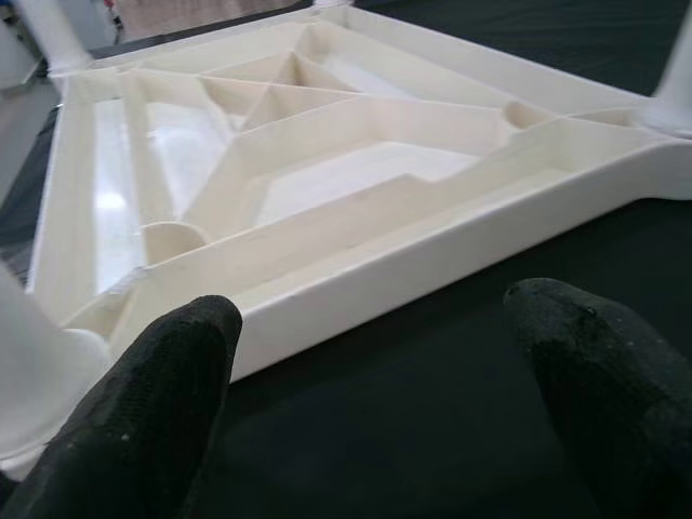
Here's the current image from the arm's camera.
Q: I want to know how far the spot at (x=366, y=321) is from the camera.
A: The camera is separated from the spot at (x=366, y=321) by 0.169m.
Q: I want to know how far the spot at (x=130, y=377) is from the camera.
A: The camera is separated from the spot at (x=130, y=377) by 0.067m.
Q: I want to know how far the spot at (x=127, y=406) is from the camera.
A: The camera is separated from the spot at (x=127, y=406) by 0.062m.
